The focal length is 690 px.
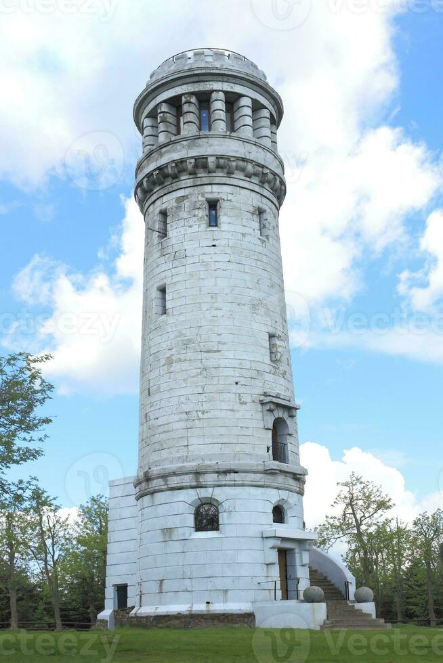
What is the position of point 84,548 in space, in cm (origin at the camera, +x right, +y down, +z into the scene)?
(-1192, 1887, 6031)

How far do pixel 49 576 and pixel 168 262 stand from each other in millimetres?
36863

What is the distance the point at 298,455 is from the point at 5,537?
15.0 meters

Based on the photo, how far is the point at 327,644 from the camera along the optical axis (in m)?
20.9

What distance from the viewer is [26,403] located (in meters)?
23.0

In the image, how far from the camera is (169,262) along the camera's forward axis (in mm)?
33969

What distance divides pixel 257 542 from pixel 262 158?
19.0 meters

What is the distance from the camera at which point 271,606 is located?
1069 inches

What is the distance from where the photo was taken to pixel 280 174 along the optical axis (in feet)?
122

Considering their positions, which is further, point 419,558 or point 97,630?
point 419,558

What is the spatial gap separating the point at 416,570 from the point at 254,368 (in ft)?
120

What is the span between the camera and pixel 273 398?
31438mm

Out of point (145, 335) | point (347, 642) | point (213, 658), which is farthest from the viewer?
point (145, 335)

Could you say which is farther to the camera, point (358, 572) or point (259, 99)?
point (358, 572)

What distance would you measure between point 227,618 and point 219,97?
82.1 feet

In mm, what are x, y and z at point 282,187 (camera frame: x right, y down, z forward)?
(3279, -7784, 37531)

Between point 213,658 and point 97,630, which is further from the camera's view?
point 97,630

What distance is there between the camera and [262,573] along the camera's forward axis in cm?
2859

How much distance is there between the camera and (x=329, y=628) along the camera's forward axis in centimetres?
2634

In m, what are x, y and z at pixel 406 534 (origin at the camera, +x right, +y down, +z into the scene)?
(16.17, 17.70, 60.56)

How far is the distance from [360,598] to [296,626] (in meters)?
5.68

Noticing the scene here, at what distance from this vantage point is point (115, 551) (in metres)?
35.1

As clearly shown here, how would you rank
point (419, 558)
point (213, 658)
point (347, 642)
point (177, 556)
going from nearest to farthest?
point (213, 658) < point (347, 642) < point (177, 556) < point (419, 558)
